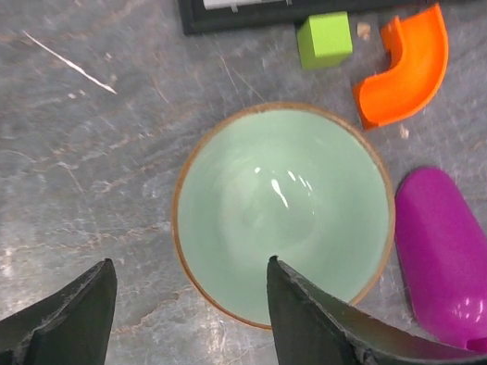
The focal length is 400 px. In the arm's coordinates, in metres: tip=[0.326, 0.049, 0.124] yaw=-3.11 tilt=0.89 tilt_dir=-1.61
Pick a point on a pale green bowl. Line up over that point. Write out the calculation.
Pale green bowl: at (281, 213)
Where the gripper would land: (183, 255)
Error right in the image ≈ 0.062 m
Error up in the image ≈ 0.023 m
Image right, in the arm's axes = (cos(yaw), sin(yaw)) = (cos(-3.11), sin(-3.11)) = (-1.000, -0.032)
Image up, in the arm's axes = (-sin(yaw), cos(yaw)) = (0.032, -1.000)
Move = error right * image right + error up * image up = 0.062 * (-1.000, -0.032) + 0.023 * (0.032, -1.000) = (-0.061, -0.025) m
Target = tip + move = (0.326, 0.049) + (-0.061, -0.025) = (0.265, 0.024) m
Distance to move = sqrt((-0.061)^2 + (-0.025)^2) = 0.066 m
Lined up before moving (within 0.02 m)? 0.066 >= 0.02, so no
